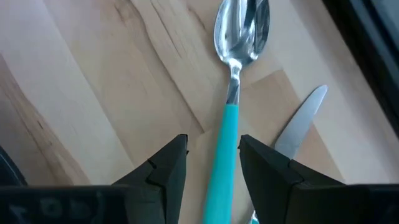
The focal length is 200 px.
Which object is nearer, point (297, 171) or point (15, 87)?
point (297, 171)

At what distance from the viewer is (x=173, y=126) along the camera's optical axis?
0.153 m

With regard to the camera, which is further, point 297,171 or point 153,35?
point 153,35

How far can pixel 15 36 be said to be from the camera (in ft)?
0.484

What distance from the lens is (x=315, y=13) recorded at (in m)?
0.158

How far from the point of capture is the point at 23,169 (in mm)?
146

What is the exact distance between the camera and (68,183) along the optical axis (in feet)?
0.485

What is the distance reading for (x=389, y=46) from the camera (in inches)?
5.63

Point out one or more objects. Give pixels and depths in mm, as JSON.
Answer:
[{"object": "teal-handled spoon", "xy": [240, 37], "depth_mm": 145}, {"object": "knife", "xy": [299, 126], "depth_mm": 157}]

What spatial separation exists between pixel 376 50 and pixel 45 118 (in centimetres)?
24.6

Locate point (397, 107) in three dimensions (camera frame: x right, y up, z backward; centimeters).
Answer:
(15.9, 0.3, -16.0)

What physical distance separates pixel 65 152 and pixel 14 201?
5.18 inches

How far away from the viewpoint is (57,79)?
0.149 m

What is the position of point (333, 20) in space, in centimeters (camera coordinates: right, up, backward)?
(10.8, 7.2, -15.9)

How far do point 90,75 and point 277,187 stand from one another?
0.474 feet

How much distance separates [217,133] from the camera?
15.5cm

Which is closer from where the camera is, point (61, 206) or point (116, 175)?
point (61, 206)

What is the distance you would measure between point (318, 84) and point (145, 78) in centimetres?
13.5
